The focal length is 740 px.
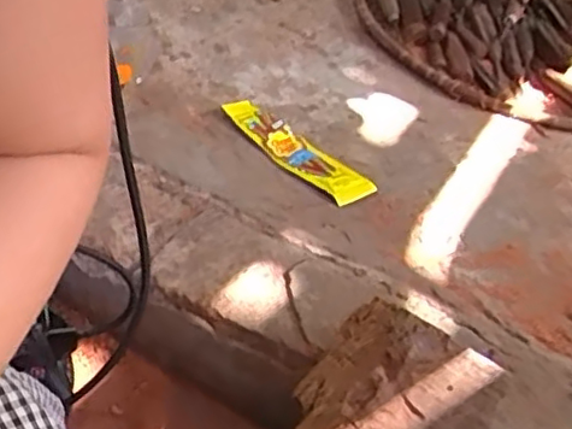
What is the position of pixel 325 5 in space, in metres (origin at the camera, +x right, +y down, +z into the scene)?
(0.057, -0.302, 1.069)

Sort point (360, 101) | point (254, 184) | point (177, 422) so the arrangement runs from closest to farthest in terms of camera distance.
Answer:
point (177, 422), point (254, 184), point (360, 101)

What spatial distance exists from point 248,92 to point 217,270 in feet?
1.051

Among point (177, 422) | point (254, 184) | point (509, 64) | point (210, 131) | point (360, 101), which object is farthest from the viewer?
point (509, 64)

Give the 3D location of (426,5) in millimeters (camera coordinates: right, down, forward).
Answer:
(204, -304, 1089)

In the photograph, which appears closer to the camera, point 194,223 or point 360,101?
point 194,223

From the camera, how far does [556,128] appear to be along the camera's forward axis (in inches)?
36.65

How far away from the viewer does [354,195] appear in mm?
735

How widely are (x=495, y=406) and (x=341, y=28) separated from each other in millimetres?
647

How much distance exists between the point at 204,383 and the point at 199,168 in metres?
0.205

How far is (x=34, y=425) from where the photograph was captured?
0.344 metres

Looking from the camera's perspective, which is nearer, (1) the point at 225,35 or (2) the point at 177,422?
(2) the point at 177,422

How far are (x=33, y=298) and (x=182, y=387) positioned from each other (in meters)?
0.331

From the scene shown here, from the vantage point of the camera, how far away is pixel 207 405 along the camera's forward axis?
59.4 centimetres

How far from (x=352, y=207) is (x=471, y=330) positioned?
0.627 feet

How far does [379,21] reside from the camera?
101.5cm

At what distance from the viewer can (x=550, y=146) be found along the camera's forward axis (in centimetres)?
90.1

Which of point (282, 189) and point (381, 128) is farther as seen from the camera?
point (381, 128)

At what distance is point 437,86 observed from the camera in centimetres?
92.3

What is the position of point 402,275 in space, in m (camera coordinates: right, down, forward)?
(0.099, 0.052, 0.640)

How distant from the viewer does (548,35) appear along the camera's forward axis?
1021 mm

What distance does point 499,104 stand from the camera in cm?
92.1

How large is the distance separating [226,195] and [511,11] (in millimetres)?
614
